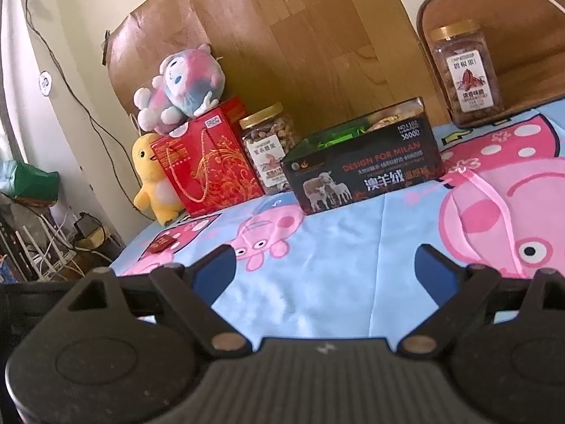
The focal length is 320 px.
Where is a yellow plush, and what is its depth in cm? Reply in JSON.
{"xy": [155, 194], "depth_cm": 68.8}
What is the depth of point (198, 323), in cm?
6.2
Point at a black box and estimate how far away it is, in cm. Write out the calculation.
Position in the image: (379, 153)
Edges: (288, 182), (433, 135)
Size in the image = sqrt((433 - 288)**2 + (182 - 135)**2) = 152 px
Actual size ~ 19.6 cm
Depth = focal length * actual size / size in the image = 320 * 19.6 / 152 = 41.3 cm
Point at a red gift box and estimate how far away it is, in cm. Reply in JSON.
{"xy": [208, 170], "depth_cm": 62.3}
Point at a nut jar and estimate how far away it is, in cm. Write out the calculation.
Position in the image: (268, 135)
Edges: (250, 160), (298, 138)
Size in the image = sqrt((298 - 250)**2 + (160 - 138)**2) = 53 px
Actual size ~ 9.8 cm
Depth = focal length * actual size / size in the image = 320 * 9.8 / 53 = 59.2 cm
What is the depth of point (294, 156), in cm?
46.6
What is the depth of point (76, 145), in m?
0.723
